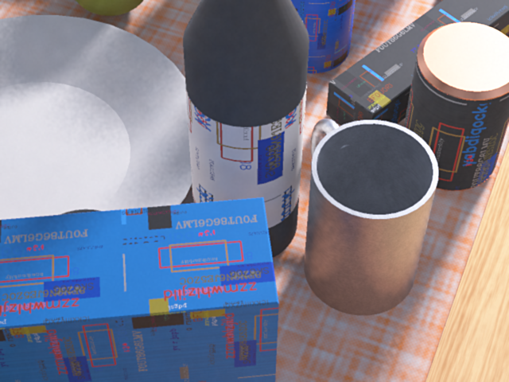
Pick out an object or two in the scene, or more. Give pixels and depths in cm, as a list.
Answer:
- can (461,101): 72.7 cm

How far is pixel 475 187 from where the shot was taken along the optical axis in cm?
81.2

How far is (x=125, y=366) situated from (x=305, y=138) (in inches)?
14.00

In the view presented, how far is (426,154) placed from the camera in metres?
0.687

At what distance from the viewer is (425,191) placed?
705 mm

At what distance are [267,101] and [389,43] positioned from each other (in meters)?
0.246

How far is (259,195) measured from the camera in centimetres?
70.6

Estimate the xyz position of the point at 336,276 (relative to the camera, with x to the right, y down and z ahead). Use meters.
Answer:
(0.055, 0.057, 0.715)

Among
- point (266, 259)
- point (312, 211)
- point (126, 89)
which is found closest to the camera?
point (266, 259)

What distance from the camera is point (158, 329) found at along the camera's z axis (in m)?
0.501

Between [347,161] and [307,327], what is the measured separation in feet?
0.384

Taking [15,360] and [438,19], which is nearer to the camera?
[15,360]

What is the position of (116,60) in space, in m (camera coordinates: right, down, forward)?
(-0.112, -0.105, 0.870)

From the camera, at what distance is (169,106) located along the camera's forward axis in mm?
838

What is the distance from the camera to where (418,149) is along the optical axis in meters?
0.695

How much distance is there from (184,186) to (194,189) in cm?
4.3

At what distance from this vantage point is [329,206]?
2.180ft
